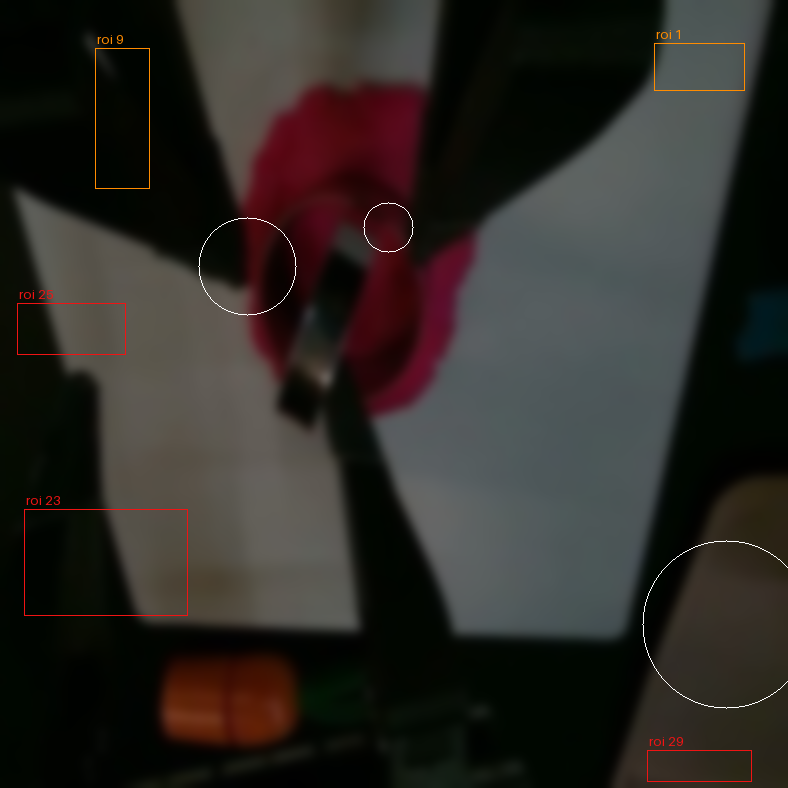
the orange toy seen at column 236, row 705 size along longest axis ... 3 inches
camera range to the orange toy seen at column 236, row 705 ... 12 inches
